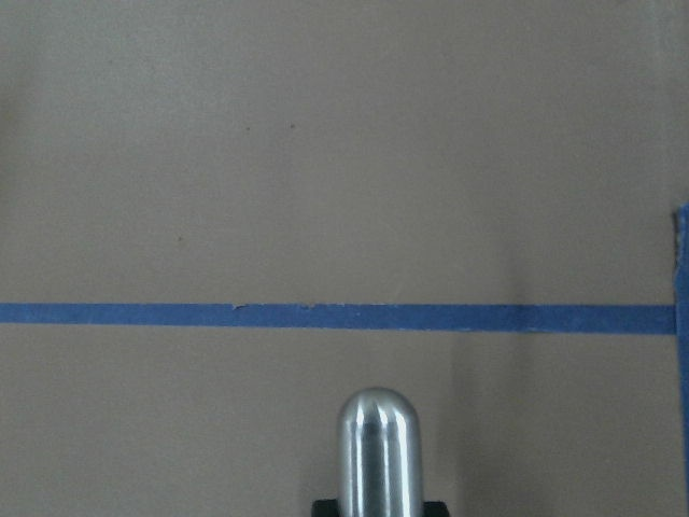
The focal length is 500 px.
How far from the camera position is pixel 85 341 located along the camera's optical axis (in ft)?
0.764

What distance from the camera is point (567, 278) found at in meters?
0.175

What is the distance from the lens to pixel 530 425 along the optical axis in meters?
0.172

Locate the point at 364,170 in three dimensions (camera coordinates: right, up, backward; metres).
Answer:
(0.008, 0.037, -0.202)

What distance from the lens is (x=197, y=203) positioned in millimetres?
224

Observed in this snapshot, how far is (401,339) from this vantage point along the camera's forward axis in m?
0.189

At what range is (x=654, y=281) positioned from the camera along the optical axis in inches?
6.56

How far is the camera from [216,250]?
218mm

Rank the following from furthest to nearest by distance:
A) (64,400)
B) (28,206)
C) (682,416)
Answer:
(28,206), (64,400), (682,416)

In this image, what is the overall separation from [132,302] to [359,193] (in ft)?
0.377

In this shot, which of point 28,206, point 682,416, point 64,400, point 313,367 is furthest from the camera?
point 28,206

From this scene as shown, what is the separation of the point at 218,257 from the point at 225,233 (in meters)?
0.011

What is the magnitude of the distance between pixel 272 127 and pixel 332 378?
10.9 centimetres

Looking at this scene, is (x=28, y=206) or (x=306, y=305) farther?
(x=28, y=206)

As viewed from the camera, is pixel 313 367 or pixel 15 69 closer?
pixel 313 367

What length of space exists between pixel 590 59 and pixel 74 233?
236 millimetres

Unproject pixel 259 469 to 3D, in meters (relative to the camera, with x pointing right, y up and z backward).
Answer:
(-0.034, -0.083, -0.200)

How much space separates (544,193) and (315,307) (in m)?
0.096

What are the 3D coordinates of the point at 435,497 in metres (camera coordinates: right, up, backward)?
(0.032, -0.084, -0.179)

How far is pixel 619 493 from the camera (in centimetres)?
16.2

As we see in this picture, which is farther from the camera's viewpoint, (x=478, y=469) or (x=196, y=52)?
(x=196, y=52)

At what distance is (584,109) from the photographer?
180 mm

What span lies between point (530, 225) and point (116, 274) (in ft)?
0.594
